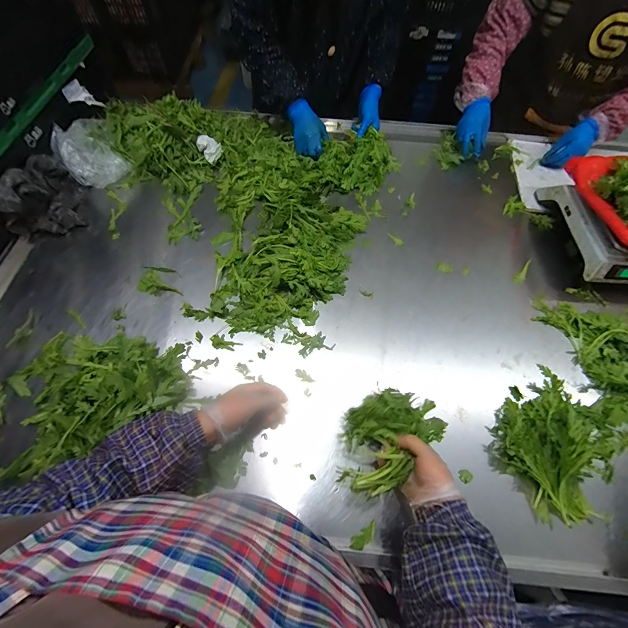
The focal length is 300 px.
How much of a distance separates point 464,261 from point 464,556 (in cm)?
56.5

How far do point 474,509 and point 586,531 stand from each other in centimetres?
17.7

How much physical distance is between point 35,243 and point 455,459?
3.272 feet

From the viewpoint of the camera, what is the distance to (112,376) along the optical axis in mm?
504

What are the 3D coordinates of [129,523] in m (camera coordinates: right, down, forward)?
(-0.147, 0.166, 0.240)

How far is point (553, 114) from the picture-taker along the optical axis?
888 millimetres

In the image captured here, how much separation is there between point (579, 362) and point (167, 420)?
0.758 meters

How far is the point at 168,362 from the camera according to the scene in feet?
1.873

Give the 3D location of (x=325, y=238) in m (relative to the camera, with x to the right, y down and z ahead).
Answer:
(0.027, -0.175, 0.697)

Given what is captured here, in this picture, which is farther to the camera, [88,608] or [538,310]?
[538,310]

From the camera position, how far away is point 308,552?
268 mm

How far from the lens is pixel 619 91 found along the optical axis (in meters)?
0.782

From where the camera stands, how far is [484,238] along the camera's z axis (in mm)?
737

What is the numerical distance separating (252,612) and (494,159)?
109.5 centimetres

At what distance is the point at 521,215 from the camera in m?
0.784

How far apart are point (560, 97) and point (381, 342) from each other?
35.57 inches

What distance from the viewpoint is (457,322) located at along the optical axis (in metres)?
0.630

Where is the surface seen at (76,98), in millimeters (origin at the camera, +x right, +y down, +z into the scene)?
(-629, -571, 799)

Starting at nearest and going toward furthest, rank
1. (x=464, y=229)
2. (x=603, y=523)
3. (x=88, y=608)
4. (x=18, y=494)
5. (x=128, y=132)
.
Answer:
(x=88, y=608) < (x=18, y=494) < (x=603, y=523) < (x=464, y=229) < (x=128, y=132)

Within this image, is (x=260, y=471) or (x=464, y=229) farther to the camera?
(x=464, y=229)

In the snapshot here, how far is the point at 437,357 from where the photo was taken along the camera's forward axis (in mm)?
600

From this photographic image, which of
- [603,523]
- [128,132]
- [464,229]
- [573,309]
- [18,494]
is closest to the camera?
[18,494]

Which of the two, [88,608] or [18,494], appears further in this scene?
[18,494]
